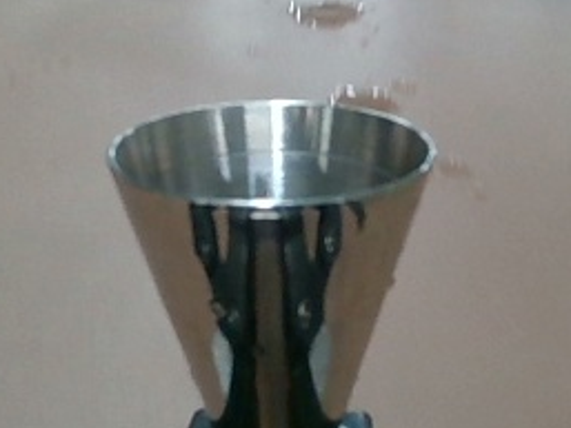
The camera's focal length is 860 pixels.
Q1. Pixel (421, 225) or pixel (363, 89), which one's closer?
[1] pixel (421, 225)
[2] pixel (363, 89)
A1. [1] pixel (421, 225)

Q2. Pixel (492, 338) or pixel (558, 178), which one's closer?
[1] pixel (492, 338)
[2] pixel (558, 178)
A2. [1] pixel (492, 338)

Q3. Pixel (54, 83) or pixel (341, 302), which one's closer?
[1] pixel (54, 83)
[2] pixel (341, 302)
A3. [2] pixel (341, 302)

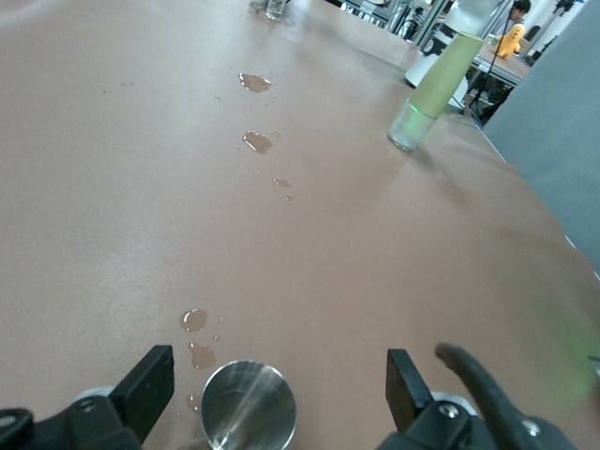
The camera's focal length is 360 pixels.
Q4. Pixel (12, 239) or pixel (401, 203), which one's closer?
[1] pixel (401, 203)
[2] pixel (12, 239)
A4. [2] pixel (12, 239)

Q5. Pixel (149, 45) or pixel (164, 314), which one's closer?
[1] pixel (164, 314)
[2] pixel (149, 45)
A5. [1] pixel (164, 314)

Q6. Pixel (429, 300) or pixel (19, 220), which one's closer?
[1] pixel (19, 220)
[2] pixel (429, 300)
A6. [1] pixel (19, 220)

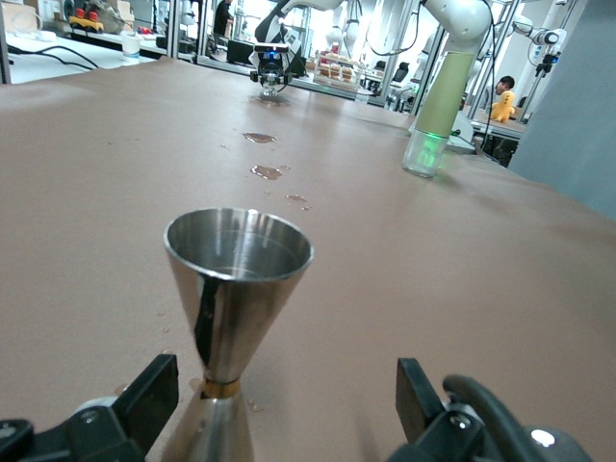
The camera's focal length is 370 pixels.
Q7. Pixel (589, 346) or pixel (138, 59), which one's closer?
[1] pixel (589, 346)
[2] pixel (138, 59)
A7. [1] pixel (589, 346)

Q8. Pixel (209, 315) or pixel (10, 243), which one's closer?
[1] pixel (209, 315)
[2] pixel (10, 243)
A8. [1] pixel (209, 315)

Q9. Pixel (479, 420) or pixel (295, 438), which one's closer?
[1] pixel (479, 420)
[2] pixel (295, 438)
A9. [1] pixel (479, 420)

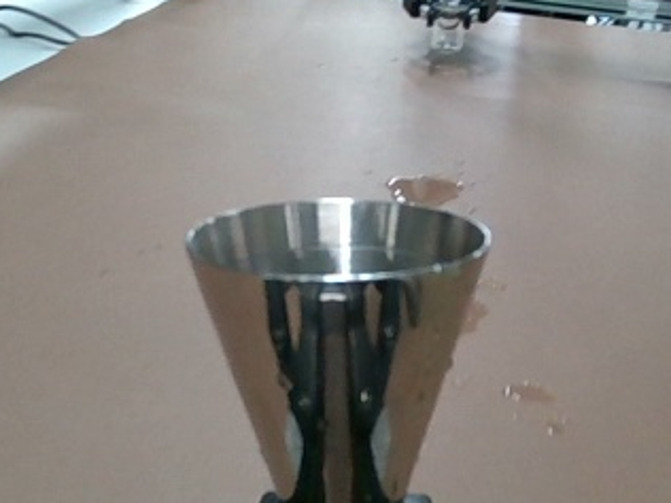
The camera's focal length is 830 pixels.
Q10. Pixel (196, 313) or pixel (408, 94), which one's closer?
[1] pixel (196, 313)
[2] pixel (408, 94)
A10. [1] pixel (196, 313)

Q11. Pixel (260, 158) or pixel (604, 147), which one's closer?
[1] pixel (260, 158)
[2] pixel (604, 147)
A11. [1] pixel (260, 158)

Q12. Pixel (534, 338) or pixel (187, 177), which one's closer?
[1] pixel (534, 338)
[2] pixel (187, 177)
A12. [1] pixel (534, 338)

